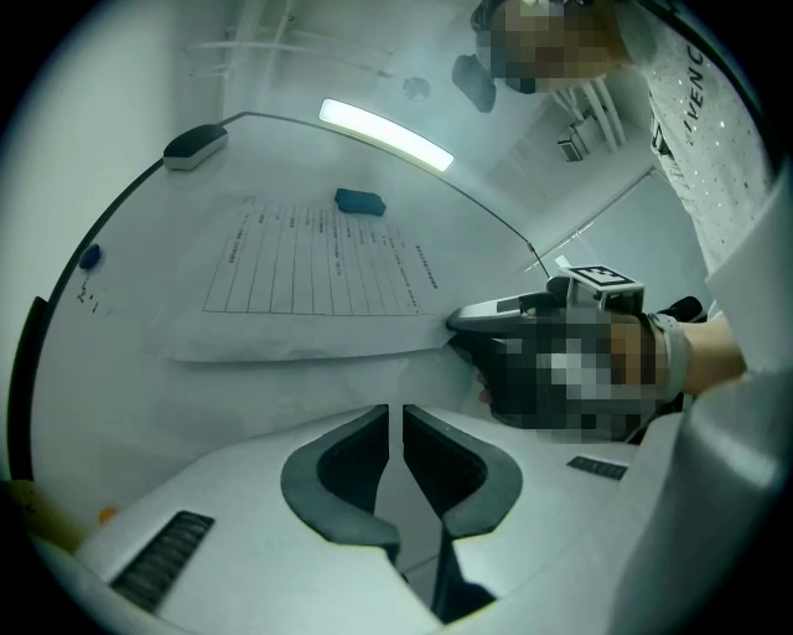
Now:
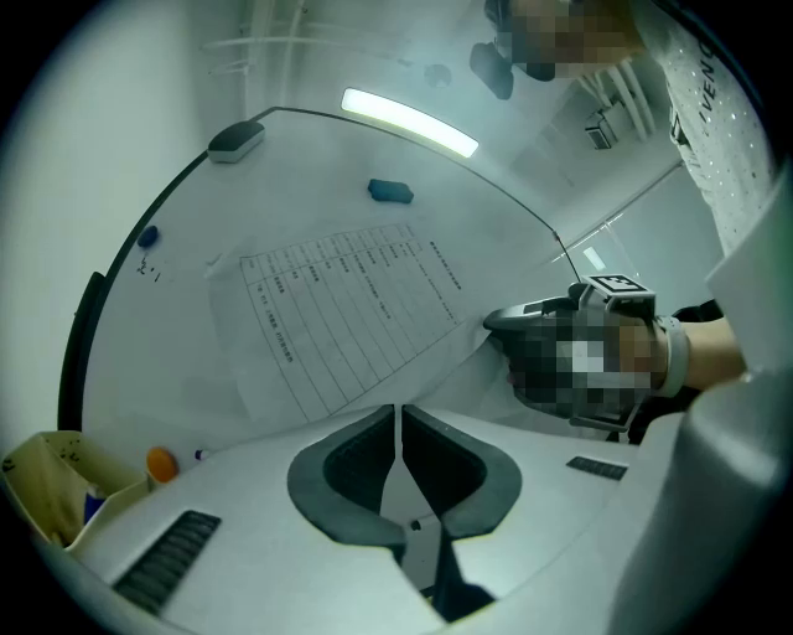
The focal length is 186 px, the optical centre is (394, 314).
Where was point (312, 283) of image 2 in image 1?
[263, 310]
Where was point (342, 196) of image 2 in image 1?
[305, 207]
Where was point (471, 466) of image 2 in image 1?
on the gripper
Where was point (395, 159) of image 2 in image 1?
[367, 168]
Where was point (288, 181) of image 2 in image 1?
[246, 191]
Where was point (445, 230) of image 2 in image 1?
[419, 243]
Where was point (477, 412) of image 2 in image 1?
hidden
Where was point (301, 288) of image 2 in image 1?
[250, 316]
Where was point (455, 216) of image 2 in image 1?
[430, 228]
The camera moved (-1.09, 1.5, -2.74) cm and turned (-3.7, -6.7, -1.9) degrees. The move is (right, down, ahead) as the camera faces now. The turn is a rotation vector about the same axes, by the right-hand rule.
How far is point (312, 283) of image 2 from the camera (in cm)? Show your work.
In image 1: (263, 310)
Lens distortion: too large to triangulate
Depth by eye ≈ 17.7 cm
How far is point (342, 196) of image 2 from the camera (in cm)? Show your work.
In image 1: (305, 207)
Lens distortion: too large to triangulate
Depth by eye ≈ 24.1 cm
